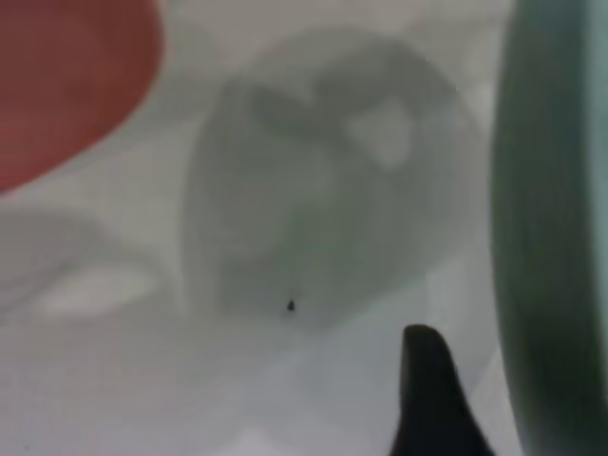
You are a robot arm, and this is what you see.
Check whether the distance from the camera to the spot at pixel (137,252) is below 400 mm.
Yes
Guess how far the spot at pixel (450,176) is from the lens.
The spot at pixel (450,176) appears at a camera distance of 326 mm.
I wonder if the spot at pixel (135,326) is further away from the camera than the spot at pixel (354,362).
No
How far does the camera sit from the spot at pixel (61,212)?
The distance between the camera and the spot at pixel (61,212) comes out to 218 mm.
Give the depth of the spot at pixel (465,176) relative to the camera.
In this image, the depth of the spot at pixel (465,176) is roughly 332 mm.
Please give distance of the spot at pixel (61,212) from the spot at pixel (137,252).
Measured in 3D, the distance from the spot at pixel (61,212) to the spot at pixel (137,252) is 31 mm.
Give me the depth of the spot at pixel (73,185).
From the lens, the spot at pixel (73,185) is about 221 mm away.
